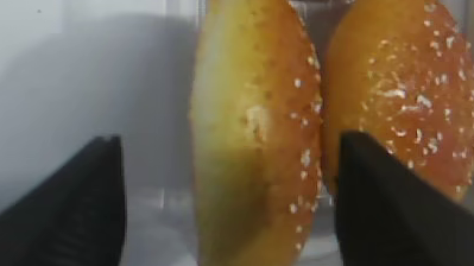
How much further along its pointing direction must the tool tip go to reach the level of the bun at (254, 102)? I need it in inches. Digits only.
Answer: 0.7
